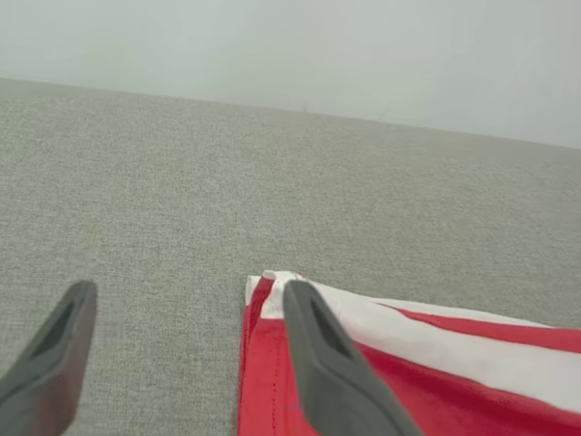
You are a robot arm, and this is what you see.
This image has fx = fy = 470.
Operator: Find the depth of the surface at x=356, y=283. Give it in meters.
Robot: Roughly 0.251 meters from the viewpoint.
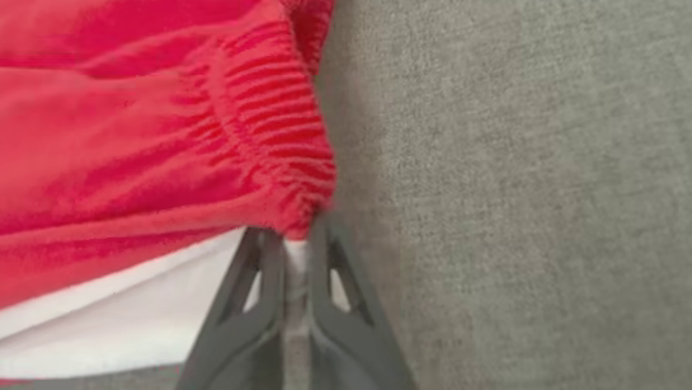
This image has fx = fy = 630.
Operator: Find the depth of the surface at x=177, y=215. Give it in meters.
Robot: Roughly 0.130 meters from the viewpoint.
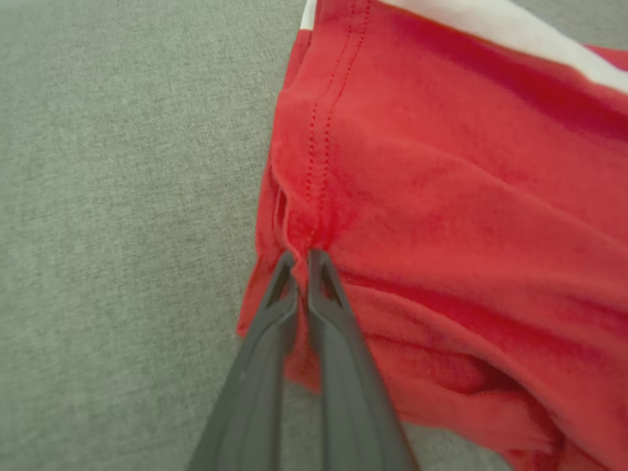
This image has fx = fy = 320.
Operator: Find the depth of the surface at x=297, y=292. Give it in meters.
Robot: Roughly 0.082 meters from the viewpoint.
